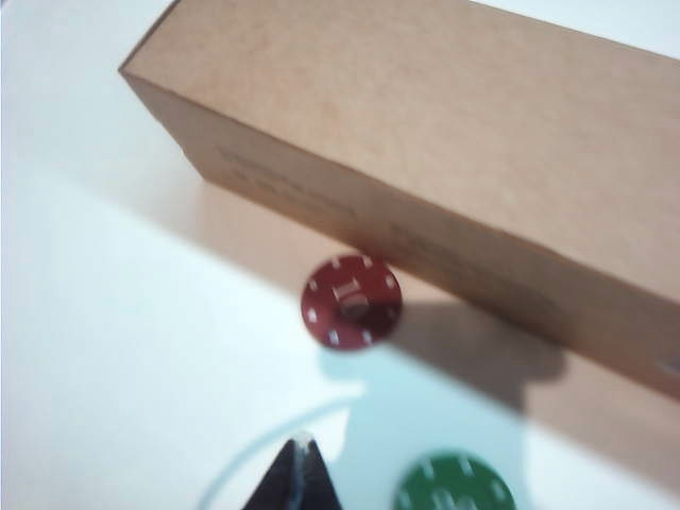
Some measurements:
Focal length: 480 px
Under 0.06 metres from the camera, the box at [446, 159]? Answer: no
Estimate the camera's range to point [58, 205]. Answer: 0.220 metres
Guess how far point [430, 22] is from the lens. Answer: 0.138 metres
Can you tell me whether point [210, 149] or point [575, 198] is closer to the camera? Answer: point [575, 198]
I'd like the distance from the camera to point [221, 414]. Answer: 0.179 metres
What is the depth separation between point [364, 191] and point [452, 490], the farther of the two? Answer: 0.023 metres
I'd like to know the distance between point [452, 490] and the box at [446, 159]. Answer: 0.107 metres
